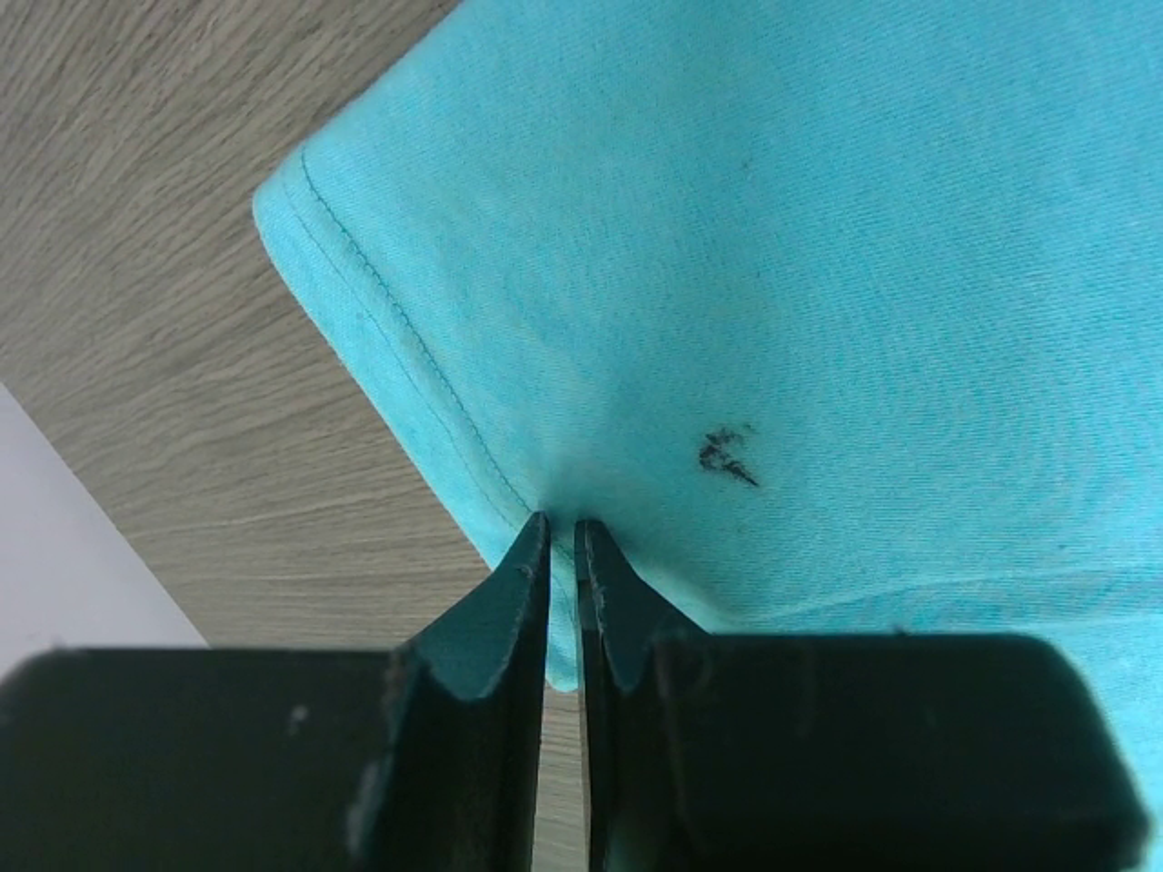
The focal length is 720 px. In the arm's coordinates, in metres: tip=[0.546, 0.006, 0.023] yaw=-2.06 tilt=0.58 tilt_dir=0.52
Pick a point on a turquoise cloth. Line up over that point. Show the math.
Turquoise cloth: pixel (782, 289)
Going straight down, the gripper lands at: (573, 519)
Gap right in the image ≈ 0.037 m
Gap up in the image ≈ 0.059 m
Image right, in the arm's axes = (cos(yaw), sin(yaw)) = (cos(-2.06), sin(-2.06)) = (-0.470, -0.883)
Image up, in the arm's axes = (-sin(yaw), cos(yaw)) = (0.883, -0.470)
Move = gap right × image right + gap up × image up = 0.037 × (-0.470, -0.883) + 0.059 × (0.883, -0.470) = (0.035, -0.060) m
Target = tip + move = (0.546, 0.006) + (0.035, -0.060) = (0.581, -0.054) m
Distance to move = √(0.035² + (-0.060)²) = 0.069 m
Lined up already (within 0.02 m)? 0.069 ≥ 0.02, so no
